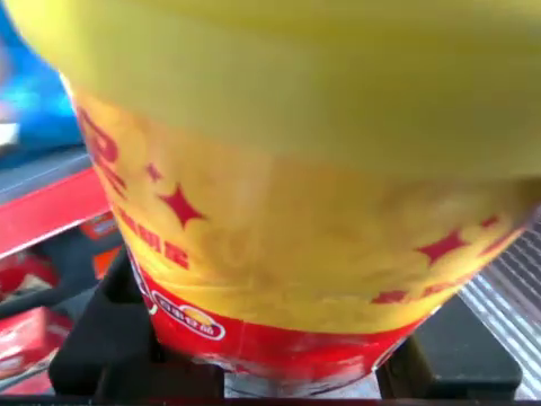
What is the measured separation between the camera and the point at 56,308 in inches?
24.27

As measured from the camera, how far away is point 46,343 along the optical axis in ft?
1.629

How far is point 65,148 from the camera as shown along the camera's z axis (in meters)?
0.310

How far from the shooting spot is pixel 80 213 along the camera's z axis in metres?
0.301

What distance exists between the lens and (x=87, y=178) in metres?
0.304

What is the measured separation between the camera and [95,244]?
676 millimetres

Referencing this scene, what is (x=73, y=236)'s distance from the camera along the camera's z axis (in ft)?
2.186
